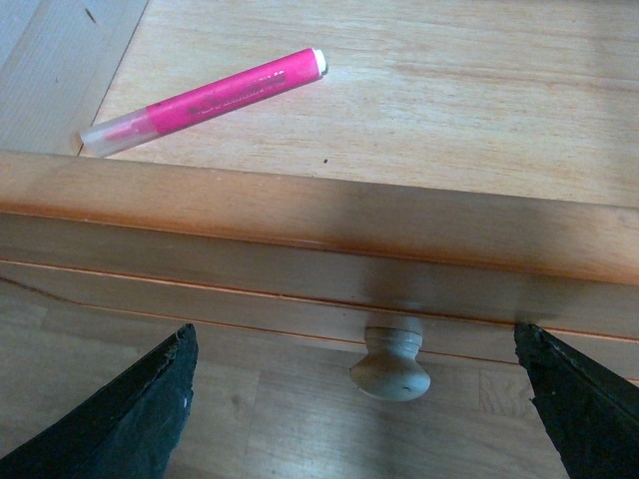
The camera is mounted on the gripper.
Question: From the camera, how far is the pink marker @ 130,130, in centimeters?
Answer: approx. 19.7 cm

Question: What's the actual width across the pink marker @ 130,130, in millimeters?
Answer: approx. 15 mm

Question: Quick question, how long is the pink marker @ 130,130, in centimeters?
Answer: approx. 12.8 cm

